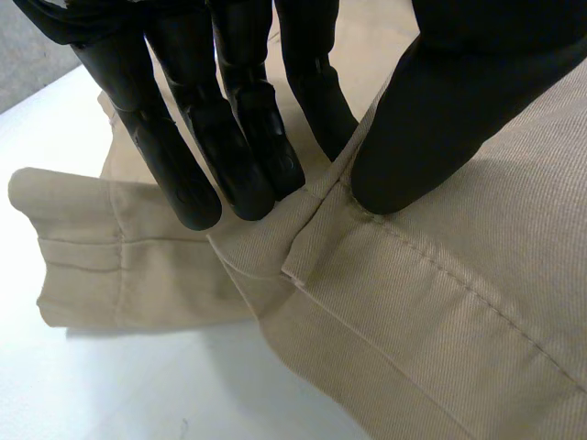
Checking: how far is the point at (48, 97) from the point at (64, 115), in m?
The real-world distance between the point at (48, 97) and the point at (64, 115) is approximately 0.108 m.
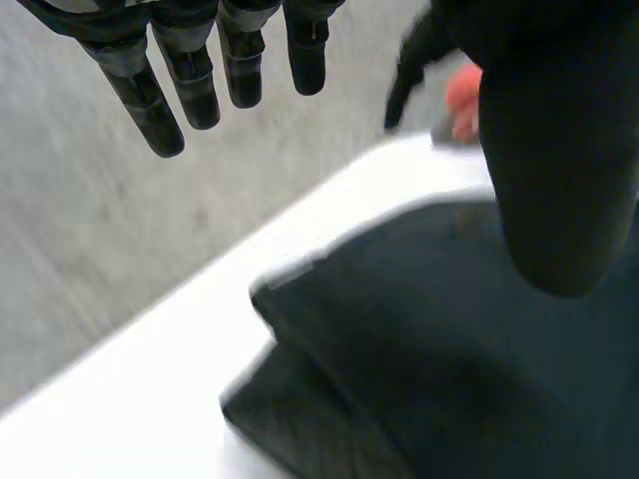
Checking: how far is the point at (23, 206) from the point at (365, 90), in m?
The real-world distance between the point at (23, 206) and the point at (365, 90) is approximately 0.657 m.
